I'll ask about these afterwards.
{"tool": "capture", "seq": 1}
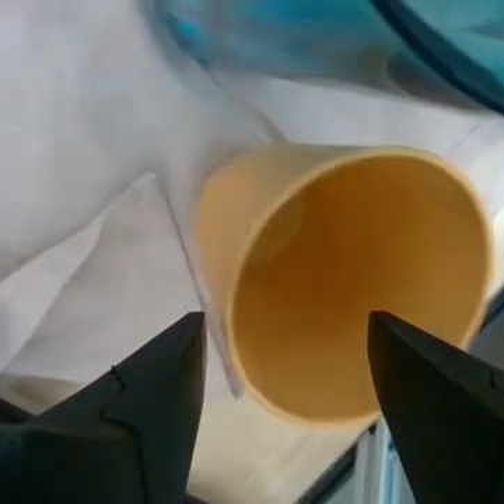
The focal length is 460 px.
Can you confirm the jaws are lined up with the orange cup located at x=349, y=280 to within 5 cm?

Yes

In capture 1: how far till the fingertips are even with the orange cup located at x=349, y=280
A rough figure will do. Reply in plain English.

Approx. 6 cm.

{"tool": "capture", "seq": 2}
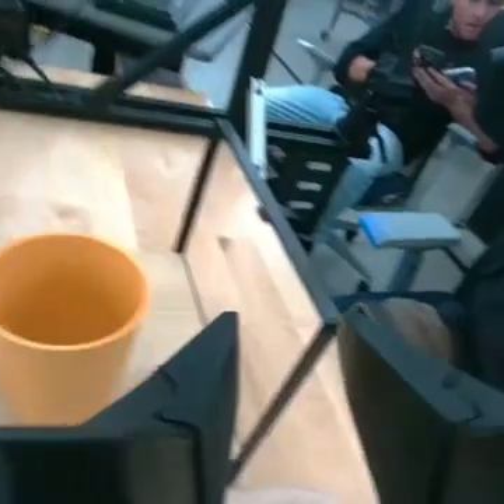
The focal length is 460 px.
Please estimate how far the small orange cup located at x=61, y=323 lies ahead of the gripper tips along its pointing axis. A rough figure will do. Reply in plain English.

The small orange cup located at x=61, y=323: 14 cm.

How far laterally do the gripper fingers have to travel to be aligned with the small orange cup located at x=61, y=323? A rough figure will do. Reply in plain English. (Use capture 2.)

I'd say 12 cm to the left.

